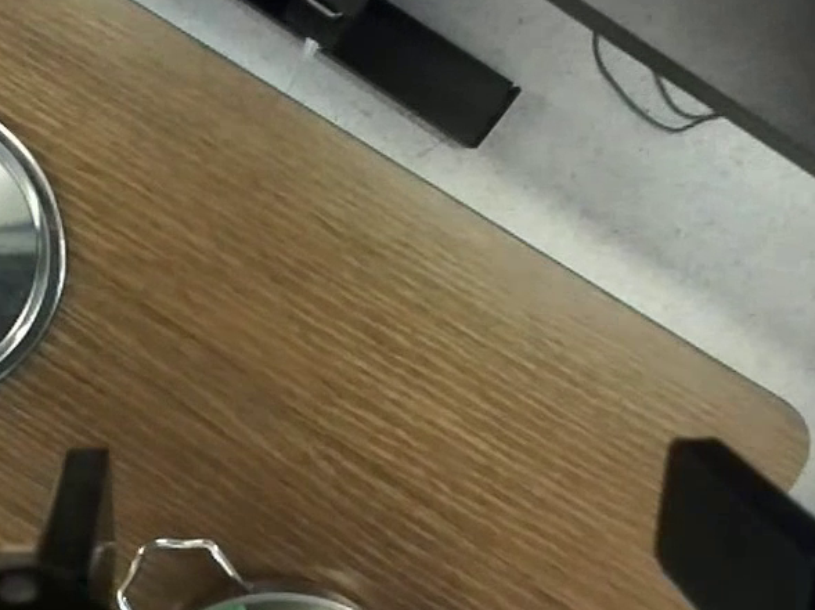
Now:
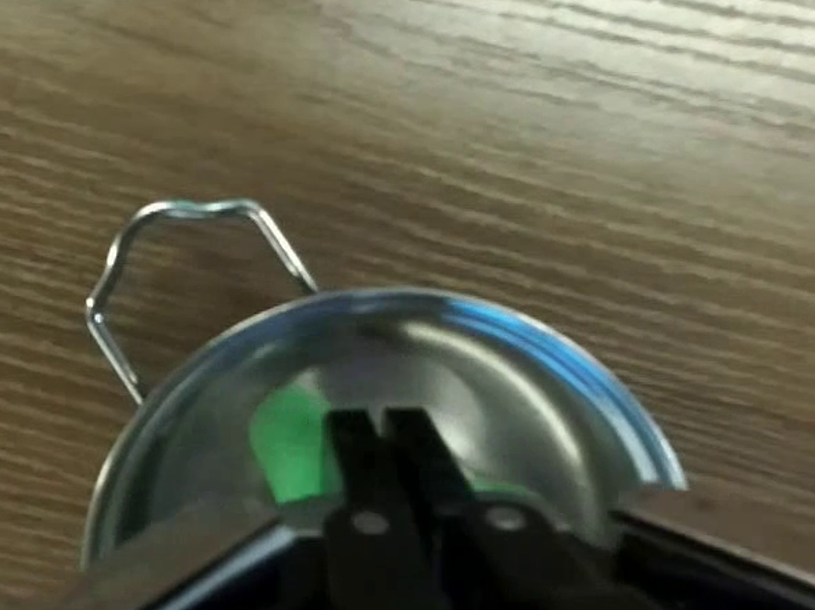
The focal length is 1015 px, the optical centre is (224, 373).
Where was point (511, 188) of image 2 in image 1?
[375, 567]
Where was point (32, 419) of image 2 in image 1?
hidden
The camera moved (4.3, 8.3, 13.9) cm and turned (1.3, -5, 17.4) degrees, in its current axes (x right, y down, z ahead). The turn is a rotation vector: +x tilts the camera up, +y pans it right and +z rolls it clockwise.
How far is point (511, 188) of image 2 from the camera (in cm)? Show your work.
In image 1: (375, 567)
Lens distortion: small
With the camera's turn undone = (375, 567) rotated by (-1.3, 5, -17.4) degrees = (523, 526)
Shift in y = 526 − 188 = 338 px
Pixels from centre = 526 − 373 = 153 px
Depth = (focal length × move down − pixels from centre × move ahead) / shift = (1015 × 8.3 − 153 × 13.9) / 338 = (8424.5 − 2126.7) / 338 = 6297.8 / 338 = 18.6 cm
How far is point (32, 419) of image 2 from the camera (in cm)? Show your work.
In image 1: hidden, so can't triangulate
Depth ≈ 19.9 cm
